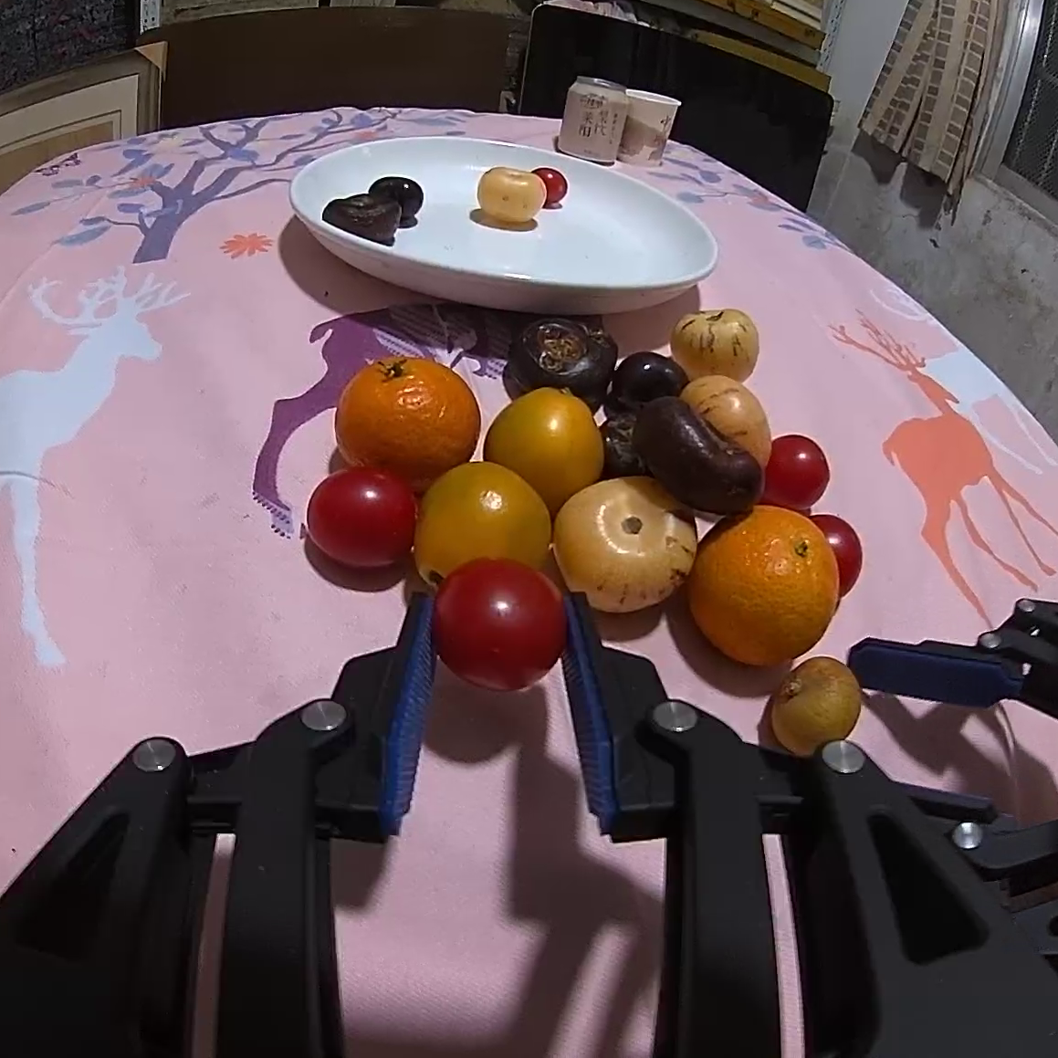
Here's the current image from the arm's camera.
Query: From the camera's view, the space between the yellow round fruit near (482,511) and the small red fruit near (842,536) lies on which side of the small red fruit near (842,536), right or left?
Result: left
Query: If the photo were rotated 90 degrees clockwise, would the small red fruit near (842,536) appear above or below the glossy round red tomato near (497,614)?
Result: below
